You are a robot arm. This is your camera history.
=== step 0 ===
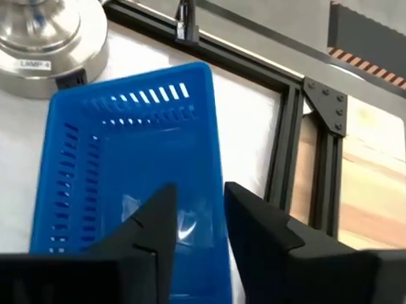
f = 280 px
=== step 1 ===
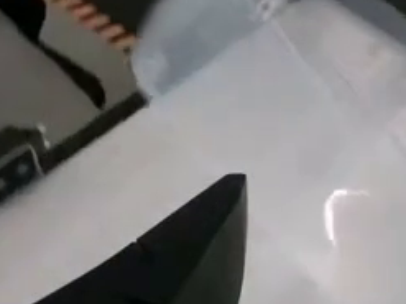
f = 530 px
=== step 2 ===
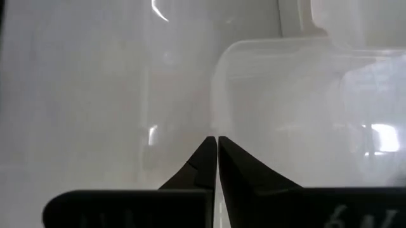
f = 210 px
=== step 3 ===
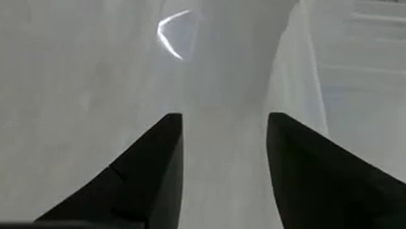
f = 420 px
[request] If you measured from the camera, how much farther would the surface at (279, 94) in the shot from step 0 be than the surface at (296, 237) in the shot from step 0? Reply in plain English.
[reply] by 11 inches
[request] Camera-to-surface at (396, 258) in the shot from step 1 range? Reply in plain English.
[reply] About 18 inches from the camera.
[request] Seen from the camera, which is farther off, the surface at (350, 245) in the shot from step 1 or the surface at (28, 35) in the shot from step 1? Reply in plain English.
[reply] Looks like the surface at (28, 35) in the shot from step 1.
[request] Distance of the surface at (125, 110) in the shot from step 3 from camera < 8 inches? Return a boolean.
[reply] False
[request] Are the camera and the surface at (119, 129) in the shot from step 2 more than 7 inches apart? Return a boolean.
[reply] True
